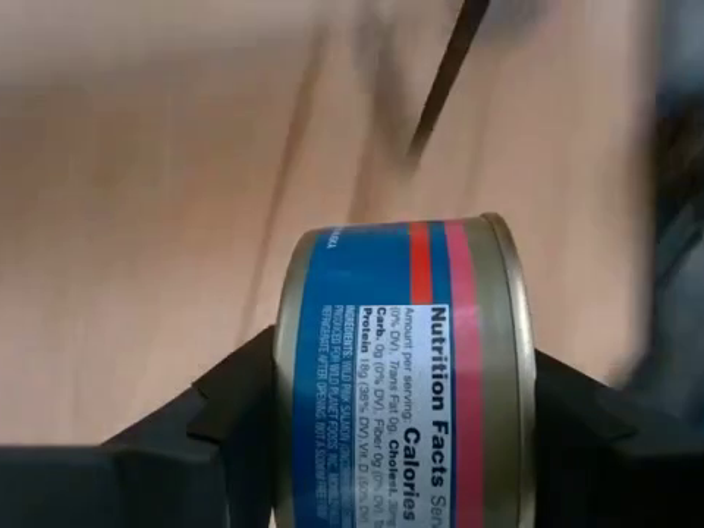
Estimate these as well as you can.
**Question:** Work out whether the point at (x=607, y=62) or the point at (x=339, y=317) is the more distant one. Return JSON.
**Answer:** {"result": "point at (x=607, y=62)"}

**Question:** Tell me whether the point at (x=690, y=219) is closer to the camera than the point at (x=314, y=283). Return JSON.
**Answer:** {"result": false}

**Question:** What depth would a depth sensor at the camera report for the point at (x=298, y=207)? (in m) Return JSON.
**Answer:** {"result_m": 0.294}

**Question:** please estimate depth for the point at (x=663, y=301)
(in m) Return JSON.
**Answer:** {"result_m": 0.303}

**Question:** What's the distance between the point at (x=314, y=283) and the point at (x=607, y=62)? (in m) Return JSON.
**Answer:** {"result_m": 0.360}

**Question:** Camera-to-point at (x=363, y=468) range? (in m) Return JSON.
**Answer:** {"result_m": 0.075}

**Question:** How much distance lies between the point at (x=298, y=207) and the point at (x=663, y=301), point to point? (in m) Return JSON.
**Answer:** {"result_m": 0.235}

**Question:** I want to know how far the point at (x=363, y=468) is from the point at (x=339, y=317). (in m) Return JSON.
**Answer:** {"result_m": 0.025}

